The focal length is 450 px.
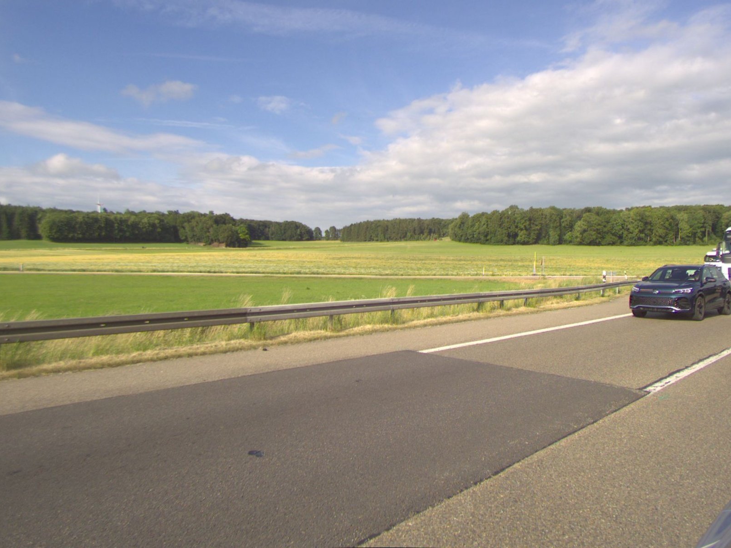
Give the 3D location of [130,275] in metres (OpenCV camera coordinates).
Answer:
(-36.38, 0.11, 72.44)

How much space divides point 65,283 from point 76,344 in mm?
55957

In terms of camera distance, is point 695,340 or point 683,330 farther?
point 683,330

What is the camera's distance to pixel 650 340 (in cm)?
896

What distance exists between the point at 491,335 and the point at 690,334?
174 inches

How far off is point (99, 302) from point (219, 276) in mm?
33475

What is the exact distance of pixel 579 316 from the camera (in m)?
13.9

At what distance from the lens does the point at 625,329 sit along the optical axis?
10.9 metres

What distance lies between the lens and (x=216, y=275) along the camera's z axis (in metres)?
69.7

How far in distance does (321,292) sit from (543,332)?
33.6 m

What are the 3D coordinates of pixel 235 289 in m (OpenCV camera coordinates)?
(-13.23, 1.50, 46.99)

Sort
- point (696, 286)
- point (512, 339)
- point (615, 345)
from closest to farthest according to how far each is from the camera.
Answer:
point (615, 345)
point (512, 339)
point (696, 286)

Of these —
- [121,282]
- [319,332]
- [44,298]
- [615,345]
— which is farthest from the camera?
[121,282]

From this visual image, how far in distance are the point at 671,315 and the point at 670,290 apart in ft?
5.06

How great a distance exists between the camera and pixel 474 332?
34.7 ft

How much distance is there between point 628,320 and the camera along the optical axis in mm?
12614

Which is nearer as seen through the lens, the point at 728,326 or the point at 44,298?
the point at 728,326

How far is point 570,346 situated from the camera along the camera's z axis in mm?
8469

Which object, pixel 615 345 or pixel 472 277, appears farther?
pixel 472 277

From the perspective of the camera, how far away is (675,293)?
12.7 metres

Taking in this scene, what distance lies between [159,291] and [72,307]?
45.5 ft

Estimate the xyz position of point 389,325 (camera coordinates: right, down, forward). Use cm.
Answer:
(60, 124, 1142)

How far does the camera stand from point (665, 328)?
11.0 meters
